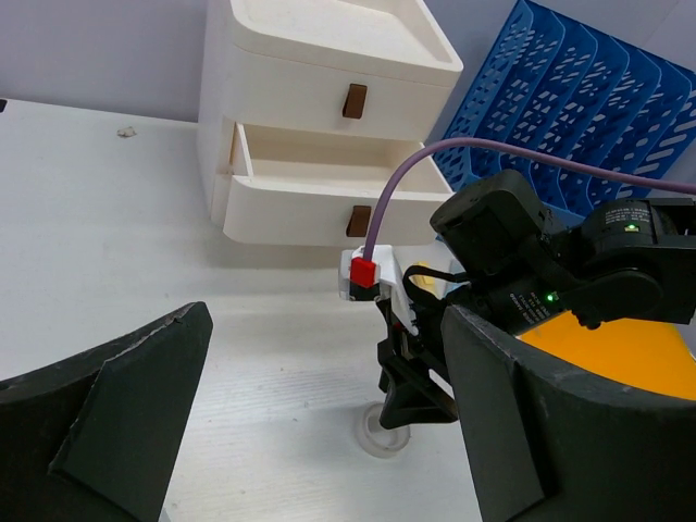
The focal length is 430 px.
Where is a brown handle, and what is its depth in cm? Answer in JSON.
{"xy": [353, 106], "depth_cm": 47.1}
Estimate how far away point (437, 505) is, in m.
0.400
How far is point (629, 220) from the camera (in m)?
0.269
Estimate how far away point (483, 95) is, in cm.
73.9
